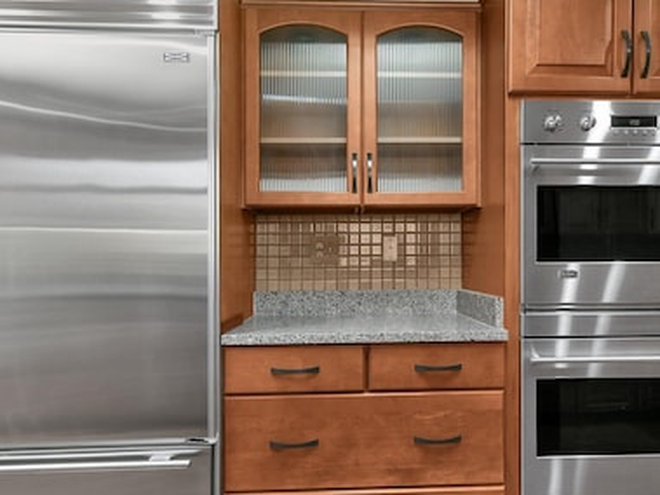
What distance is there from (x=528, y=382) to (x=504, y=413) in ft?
0.44

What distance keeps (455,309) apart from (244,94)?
1.28m

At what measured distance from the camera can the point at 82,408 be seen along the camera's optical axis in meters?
1.84

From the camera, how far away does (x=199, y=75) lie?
1.88m

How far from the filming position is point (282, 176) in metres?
2.36

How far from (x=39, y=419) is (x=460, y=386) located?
1.34 meters

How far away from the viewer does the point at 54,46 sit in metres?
1.86

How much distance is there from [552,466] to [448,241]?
3.53ft

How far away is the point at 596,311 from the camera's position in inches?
75.0

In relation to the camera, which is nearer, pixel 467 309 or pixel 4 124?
pixel 4 124

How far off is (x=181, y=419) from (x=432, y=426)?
0.81m

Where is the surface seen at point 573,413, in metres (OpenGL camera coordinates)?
(0.82, -0.56, -1.90)

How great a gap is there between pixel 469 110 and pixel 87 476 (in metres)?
1.87

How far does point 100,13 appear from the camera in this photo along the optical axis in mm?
1891

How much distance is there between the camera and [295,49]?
2363mm

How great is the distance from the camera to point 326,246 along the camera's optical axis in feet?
8.62

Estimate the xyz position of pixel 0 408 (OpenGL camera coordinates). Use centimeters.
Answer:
(-101, -50, -183)

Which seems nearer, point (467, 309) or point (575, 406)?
point (575, 406)

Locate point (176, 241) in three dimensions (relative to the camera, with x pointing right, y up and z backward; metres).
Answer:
(-0.48, 0.02, -1.85)

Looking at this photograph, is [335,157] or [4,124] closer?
[4,124]

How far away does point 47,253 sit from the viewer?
184cm
